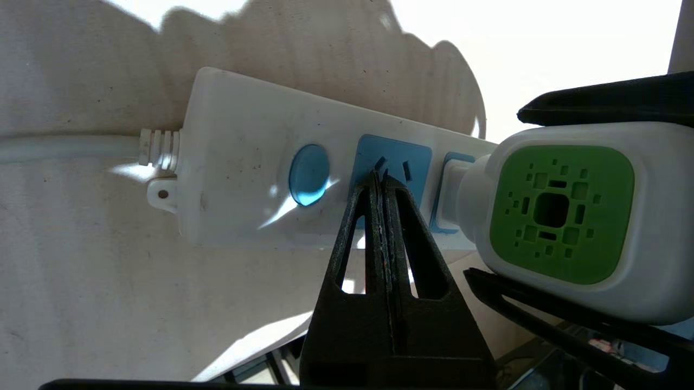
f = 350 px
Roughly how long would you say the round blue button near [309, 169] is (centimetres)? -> Around 2.2 cm.
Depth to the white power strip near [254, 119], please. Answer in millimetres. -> Around 107 mm.
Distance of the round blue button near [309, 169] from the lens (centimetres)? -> Around 12.4 cm.
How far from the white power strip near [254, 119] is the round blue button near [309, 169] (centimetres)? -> Around 2.6 cm.
